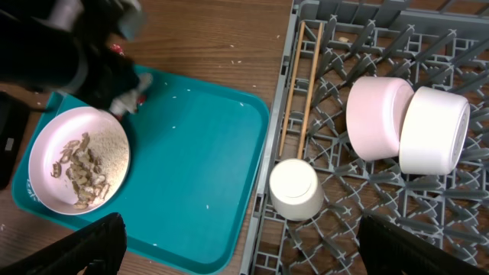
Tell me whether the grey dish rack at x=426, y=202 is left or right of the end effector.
Right
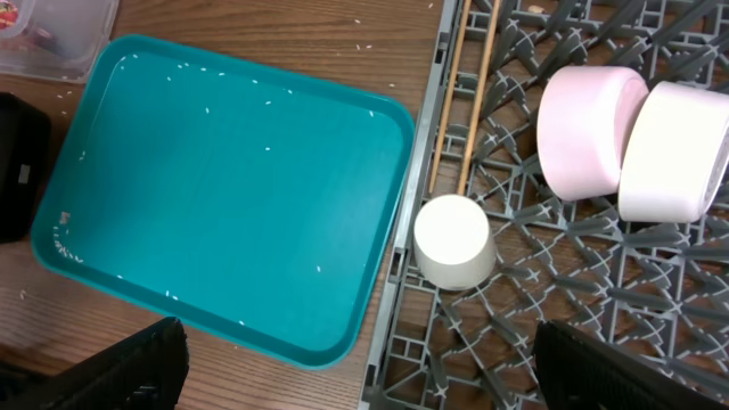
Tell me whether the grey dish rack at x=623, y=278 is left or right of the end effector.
Right
